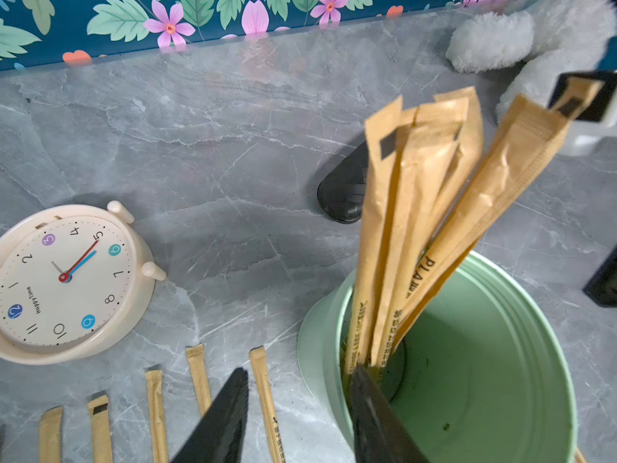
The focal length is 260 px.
Out of the spot at (347, 80) and the spot at (105, 412), which is closer in?
=> The spot at (105, 412).
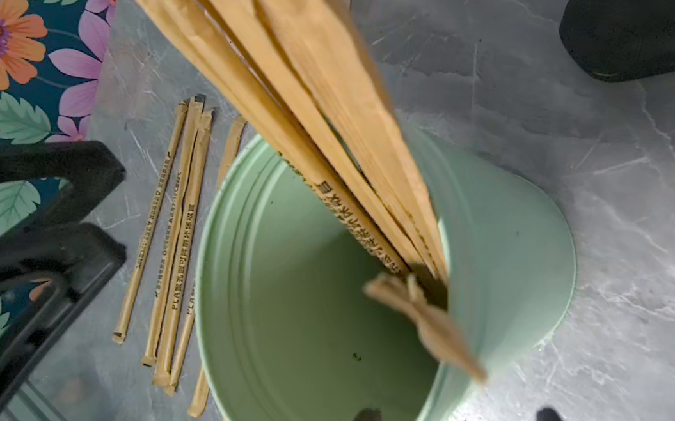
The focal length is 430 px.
Out of the spot at (206, 302) and the spot at (573, 241), which is closer in?
=> The spot at (206, 302).
